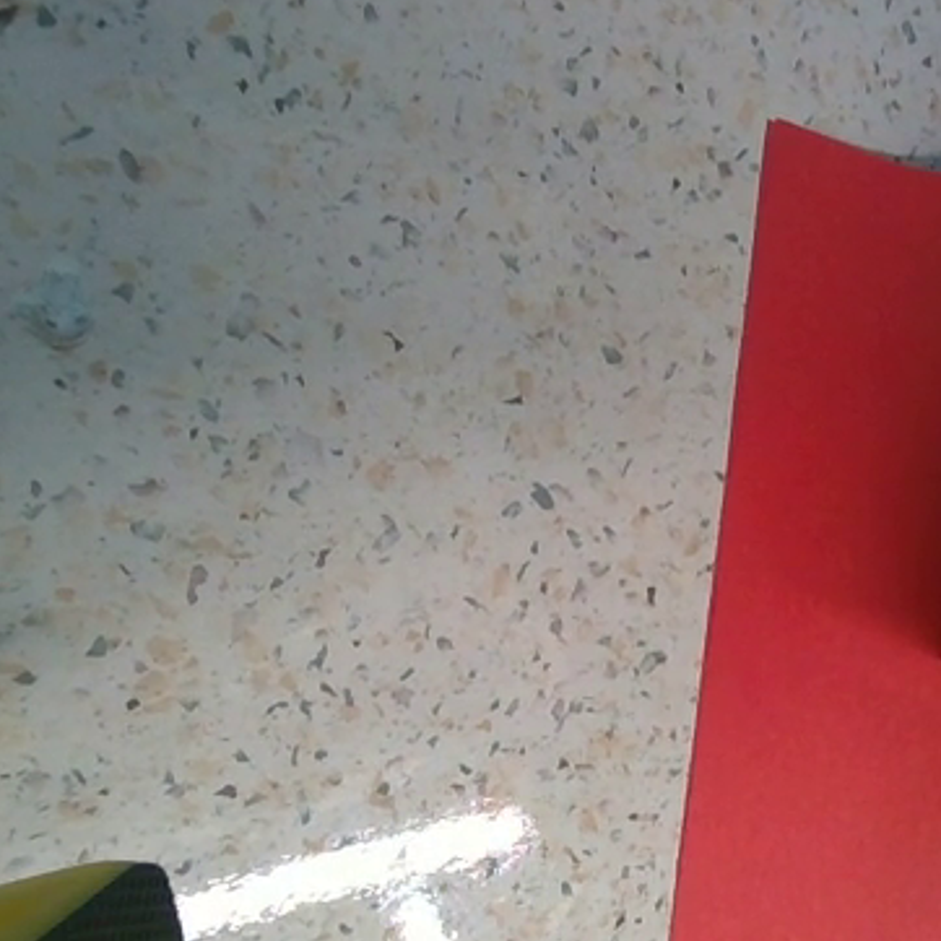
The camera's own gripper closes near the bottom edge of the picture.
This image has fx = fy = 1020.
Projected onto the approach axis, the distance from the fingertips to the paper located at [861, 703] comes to 11.1 cm.
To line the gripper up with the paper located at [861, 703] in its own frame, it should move 5.0 cm right and 5.6 cm down.
